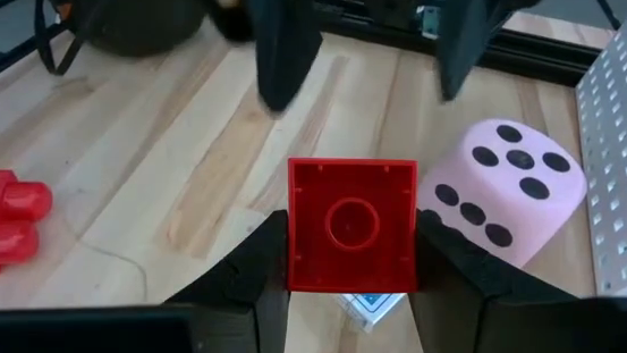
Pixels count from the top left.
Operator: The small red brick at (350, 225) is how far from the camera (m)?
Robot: From where the picture was taken, the small red brick at (350, 225) is about 0.093 m away.
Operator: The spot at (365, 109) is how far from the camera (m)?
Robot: From where the picture was taken, the spot at (365, 109) is about 0.371 m away.
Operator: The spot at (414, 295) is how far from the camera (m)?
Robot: From where the picture was taken, the spot at (414, 295) is about 0.092 m away.
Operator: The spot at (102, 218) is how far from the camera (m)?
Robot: From where the picture was taken, the spot at (102, 218) is about 0.266 m away.
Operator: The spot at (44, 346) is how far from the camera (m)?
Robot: From where the picture was taken, the spot at (44, 346) is about 0.035 m away.
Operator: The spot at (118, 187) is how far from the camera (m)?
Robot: From where the picture was taken, the spot at (118, 187) is about 0.285 m away.
